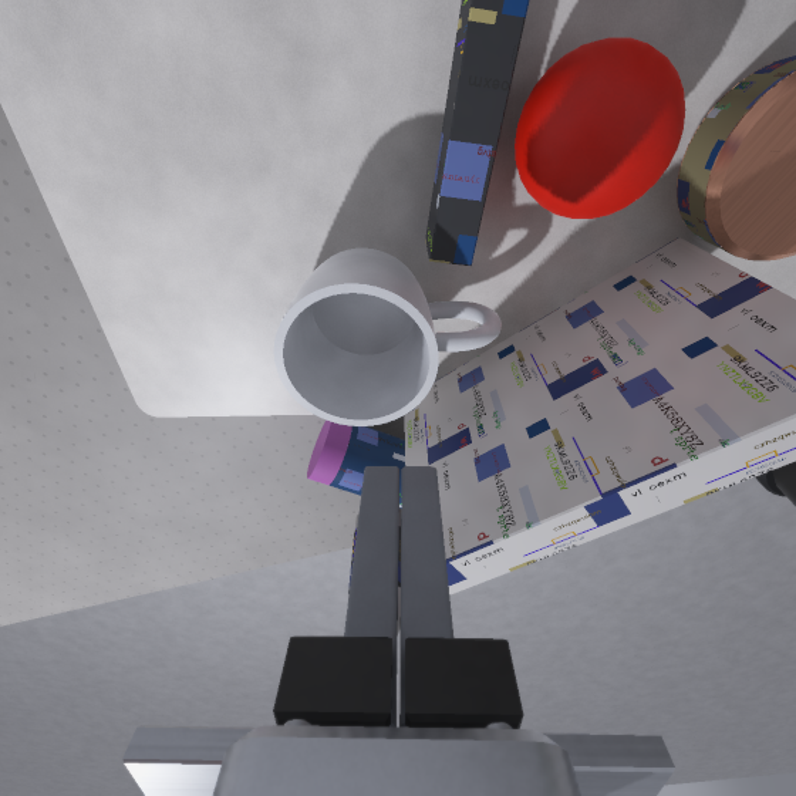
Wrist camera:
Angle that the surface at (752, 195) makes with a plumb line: 90°
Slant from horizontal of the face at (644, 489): 1°
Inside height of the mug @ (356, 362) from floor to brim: 6.4 centimetres
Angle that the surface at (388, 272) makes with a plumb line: 2°
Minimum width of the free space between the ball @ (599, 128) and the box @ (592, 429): 5.2 centimetres
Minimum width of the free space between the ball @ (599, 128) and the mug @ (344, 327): 5.5 centimetres
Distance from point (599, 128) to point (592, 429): 11.8 centimetres
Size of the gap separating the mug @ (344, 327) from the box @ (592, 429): 3.1 centimetres
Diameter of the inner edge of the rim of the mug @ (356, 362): 7.2 centimetres
